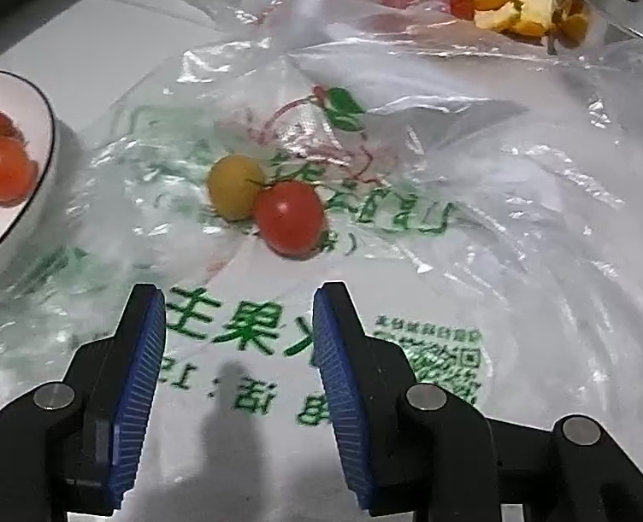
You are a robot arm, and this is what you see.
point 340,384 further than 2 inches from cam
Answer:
yes
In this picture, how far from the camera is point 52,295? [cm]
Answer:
It's roughly 18.8 centimeters from the lens.
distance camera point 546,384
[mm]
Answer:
It's 179 millimeters away.
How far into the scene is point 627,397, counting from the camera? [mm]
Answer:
Estimated at 167 millimeters.
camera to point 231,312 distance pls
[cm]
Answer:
I'd say 19.6 centimeters.
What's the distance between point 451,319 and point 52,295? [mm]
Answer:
Just about 155 millimeters.
